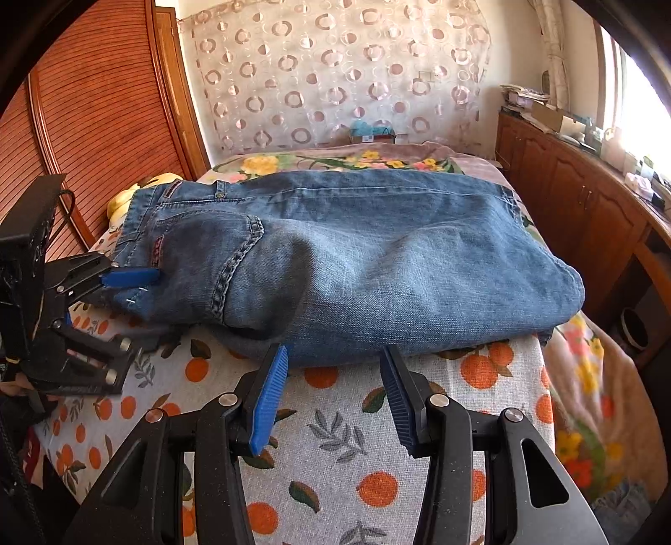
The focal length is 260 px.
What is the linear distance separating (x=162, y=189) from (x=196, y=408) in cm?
31.7

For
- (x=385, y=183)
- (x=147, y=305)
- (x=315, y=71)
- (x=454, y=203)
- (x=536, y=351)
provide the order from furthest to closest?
(x=315, y=71) → (x=385, y=183) → (x=454, y=203) → (x=147, y=305) → (x=536, y=351)

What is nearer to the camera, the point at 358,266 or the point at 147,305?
the point at 358,266

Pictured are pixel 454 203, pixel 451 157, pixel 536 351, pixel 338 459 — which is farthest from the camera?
pixel 451 157

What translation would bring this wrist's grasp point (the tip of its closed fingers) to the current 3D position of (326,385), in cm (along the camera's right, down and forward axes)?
(-0.6, 2.7, 2.9)

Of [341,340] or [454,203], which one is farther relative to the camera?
[454,203]

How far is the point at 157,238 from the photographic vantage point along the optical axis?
22.7cm

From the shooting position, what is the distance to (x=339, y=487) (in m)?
0.111

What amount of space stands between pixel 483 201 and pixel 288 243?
22.2 centimetres

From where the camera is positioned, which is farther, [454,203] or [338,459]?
[454,203]

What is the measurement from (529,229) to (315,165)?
0.879 meters

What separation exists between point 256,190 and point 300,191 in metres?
0.065

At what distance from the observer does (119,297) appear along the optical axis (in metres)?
0.188

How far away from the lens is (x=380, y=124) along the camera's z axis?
1606 mm

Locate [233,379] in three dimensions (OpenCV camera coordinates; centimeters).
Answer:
(-7.0, 6.5, 16.4)

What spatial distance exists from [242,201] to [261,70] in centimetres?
186.9

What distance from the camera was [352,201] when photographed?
262mm

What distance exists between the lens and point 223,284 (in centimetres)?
15.8

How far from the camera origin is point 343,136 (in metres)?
1.706

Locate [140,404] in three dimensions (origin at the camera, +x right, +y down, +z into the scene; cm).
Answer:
(-15.2, 9.3, 14.6)

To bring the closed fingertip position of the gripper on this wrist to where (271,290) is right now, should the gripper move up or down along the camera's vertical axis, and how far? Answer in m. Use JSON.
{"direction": "up", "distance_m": 0.034}

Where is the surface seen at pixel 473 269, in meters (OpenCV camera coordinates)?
(0.106, -0.013, 0.176)

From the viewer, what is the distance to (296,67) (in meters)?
1.328

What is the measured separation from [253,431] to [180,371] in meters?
0.144

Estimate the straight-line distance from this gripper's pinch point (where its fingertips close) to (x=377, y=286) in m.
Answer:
0.045

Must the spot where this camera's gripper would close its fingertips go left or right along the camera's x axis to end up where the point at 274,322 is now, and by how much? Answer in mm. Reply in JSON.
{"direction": "left", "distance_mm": 37}

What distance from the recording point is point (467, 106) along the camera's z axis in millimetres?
1327
